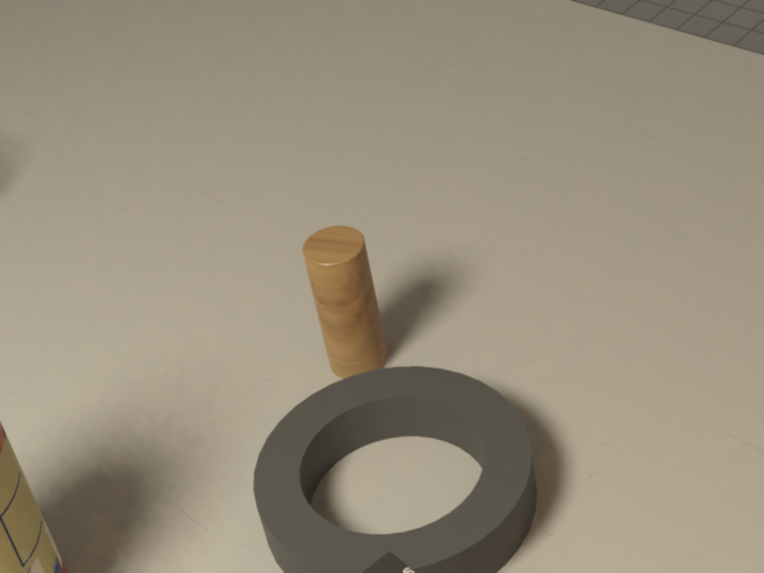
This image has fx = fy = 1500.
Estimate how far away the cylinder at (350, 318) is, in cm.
70.9
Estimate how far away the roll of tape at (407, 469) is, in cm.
62.1
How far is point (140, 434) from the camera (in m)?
0.682
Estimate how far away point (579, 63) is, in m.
0.866
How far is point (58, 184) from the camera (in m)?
0.852
